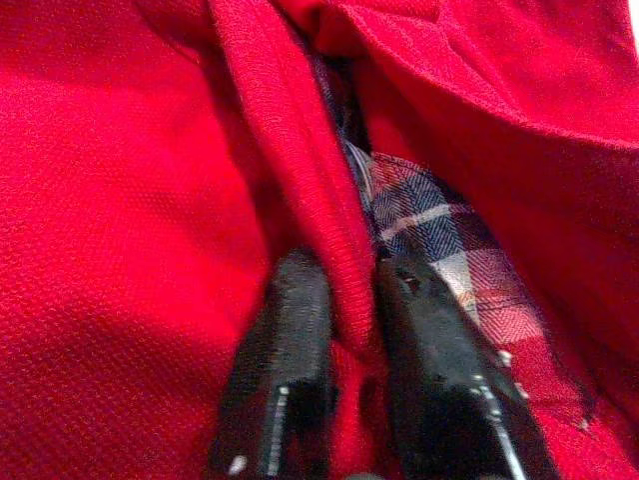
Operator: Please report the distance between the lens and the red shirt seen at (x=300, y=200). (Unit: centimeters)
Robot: 8.7 centimeters.
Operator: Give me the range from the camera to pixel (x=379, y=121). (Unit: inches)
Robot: 4.4 inches.
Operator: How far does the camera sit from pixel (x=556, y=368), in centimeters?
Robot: 9.0 centimeters.
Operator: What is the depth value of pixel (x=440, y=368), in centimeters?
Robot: 6.0 centimeters.
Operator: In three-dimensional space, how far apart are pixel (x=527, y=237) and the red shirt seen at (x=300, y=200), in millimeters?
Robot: 52 millimeters.
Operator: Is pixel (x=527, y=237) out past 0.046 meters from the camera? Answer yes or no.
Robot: Yes.
